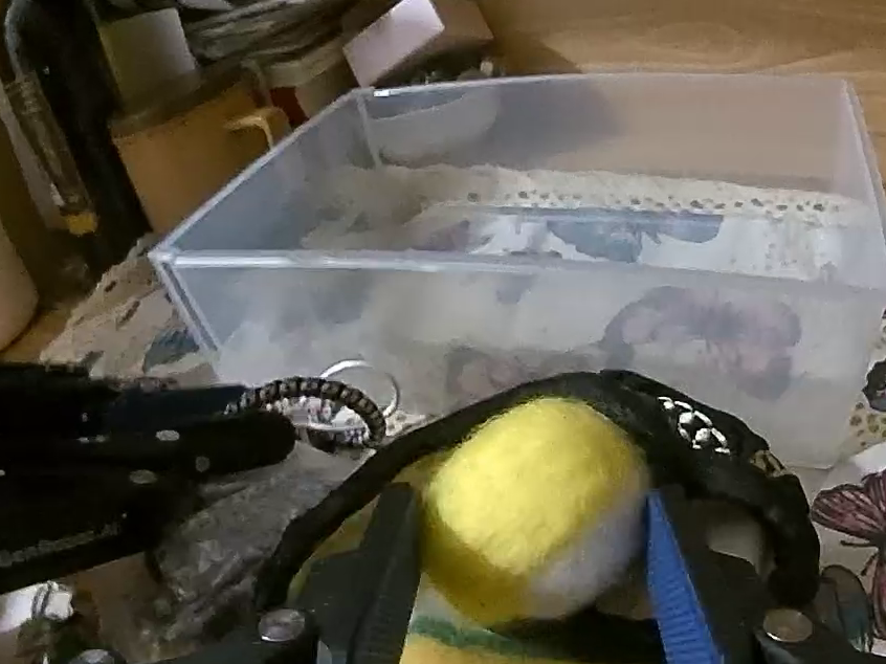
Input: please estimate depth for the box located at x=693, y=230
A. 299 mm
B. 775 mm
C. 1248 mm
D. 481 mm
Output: A
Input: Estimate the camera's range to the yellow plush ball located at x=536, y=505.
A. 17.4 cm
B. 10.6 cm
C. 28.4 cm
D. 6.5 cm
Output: B
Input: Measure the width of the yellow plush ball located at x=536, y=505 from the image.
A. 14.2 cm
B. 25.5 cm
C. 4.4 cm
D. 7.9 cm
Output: C
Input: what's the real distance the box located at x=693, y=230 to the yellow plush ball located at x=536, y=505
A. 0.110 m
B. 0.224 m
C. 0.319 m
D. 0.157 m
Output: B
